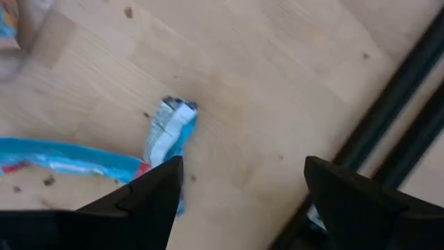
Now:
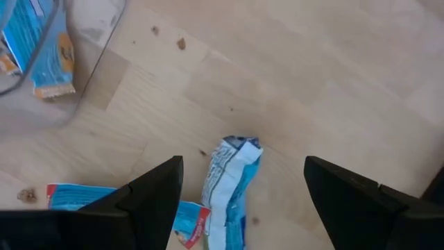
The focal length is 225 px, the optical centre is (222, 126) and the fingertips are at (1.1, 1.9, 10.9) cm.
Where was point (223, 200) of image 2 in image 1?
[160, 155]
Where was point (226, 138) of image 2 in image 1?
[165, 100]
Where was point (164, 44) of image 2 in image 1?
[112, 11]
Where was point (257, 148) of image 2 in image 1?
[192, 110]
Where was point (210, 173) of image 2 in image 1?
[151, 131]
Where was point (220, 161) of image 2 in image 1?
[161, 121]
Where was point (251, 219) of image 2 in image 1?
[189, 177]
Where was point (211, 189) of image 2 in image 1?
[152, 146]
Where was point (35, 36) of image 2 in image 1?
out of view
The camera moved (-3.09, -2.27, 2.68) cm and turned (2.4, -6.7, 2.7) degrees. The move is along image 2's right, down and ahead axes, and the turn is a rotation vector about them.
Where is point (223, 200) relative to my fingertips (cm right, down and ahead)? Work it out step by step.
Same point in image 1: (160, 155)
Lens distortion: small
Corrected for the turn = (160, 155) rotated by (-2.4, 6.7, -2.7) degrees = (189, 166)
Parallax in x = 189 - 223 = -34 px
Pixels from centre = 189 - 222 = -33 px
Depth = (focal length * move right - pixels from centre * move ahead) / parallax = (225 * (-3.09) - (-33) * 2.68) / (-34) = (-695.25 - (-88.44)) / (-34) = -606.81 / (-34) = 17.8 cm
Right of the camera = (x - centre x) * depth / focal length = (223 - 222) * 17.8 / 225 = 0.1 cm
Down from the camera = (y - centre y) * depth / focal length = (200 - 126) * 17.8 / 225 = 5.9 cm
Offset = (right, down, depth) - fingertips = (0.1, 5.9, 17.8) - (1.1, 1.9, 10.9) = (-1.0, 4.0, 6.9) cm
Between the fingers? no
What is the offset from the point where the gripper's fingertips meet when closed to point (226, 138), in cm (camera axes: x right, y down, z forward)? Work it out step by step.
Same point in image 1: (165, 100)
Lens distortion: small
Corrected for the turn = (165, 100) rotated by (-2.4, 6.7, -2.7) degrees = (192, 112)
Parallax in x = 192 - 226 = -34 px
Pixels from centre = 192 - 222 = -30 px
Depth = (focal length * move right - pixels from centre * move ahead) / parallax = (225 * (-3.09) - (-30) * 2.68) / (-34) = (-695.25 - (-80.4)) / (-34) = -614.85 / (-34) = 18.1 cm
Right of the camera = (x - centre x) * depth / focal length = (226 - 222) * 18.1 / 225 = 0.3 cm
Down from the camera = (y - centre y) * depth / focal length = (138 - 126) * 18.1 / 225 = 1.0 cm
Offset = (right, down, depth) - fingertips = (0.3, 1.0, 18.1) - (1.1, 1.9, 10.9) = (-0.8, -0.9, 7.2) cm
Between the fingers? no
